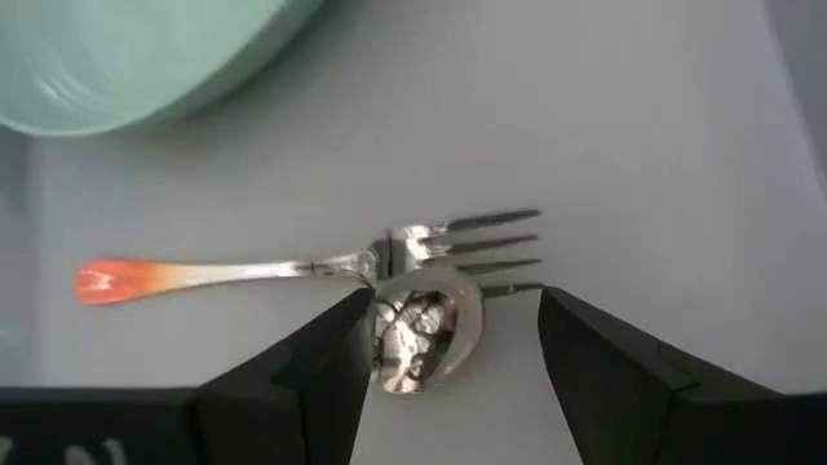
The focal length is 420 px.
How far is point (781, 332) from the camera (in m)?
0.106
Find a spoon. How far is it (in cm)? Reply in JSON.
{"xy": [429, 302], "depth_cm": 12.4}
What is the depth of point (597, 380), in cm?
7.6
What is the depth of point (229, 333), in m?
0.162
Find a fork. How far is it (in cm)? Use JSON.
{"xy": [113, 279], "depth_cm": 18.2}
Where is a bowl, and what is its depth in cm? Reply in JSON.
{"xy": [116, 63], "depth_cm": 20.0}
